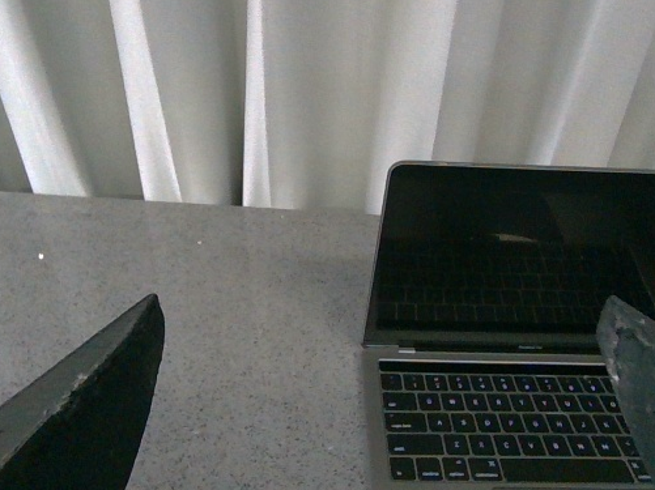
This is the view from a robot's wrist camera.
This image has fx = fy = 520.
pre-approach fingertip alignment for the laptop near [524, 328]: 15.4 cm right, then 23.3 cm down
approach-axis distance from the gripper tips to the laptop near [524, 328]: 24.3 cm
